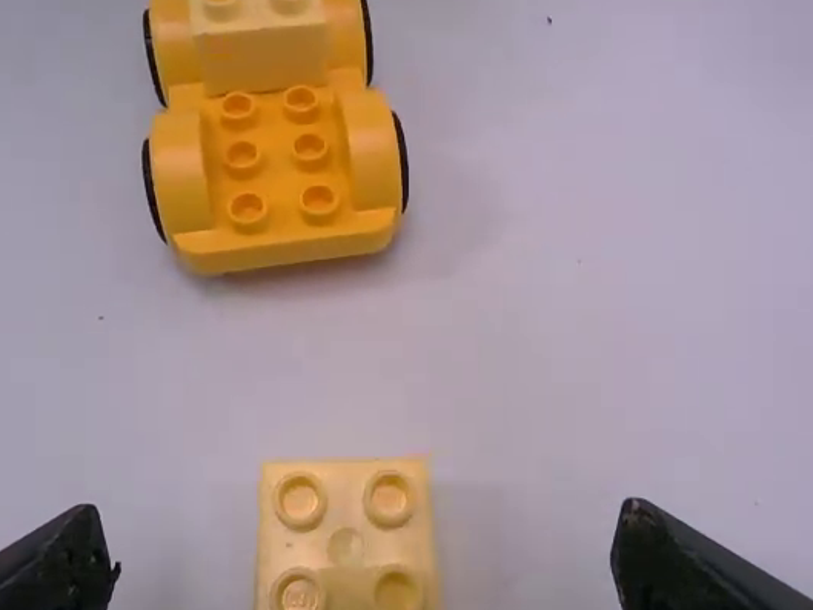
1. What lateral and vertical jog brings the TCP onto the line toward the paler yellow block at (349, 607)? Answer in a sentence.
The in-plane displacement between the gripper axis and the paler yellow block at (349, 607) amounts to 0.2 cm left and 1.3 cm down.
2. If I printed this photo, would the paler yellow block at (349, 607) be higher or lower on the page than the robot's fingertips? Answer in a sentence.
The paler yellow block at (349, 607) is lower in the photo.
